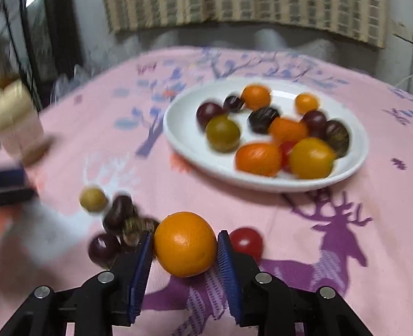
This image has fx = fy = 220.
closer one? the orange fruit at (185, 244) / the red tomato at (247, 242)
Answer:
the orange fruit
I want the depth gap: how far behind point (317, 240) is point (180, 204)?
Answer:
about 1.5 inches
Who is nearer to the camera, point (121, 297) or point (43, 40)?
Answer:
point (121, 297)
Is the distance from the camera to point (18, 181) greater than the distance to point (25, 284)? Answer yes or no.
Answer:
yes
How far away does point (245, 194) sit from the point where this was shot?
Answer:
about 7.9 inches
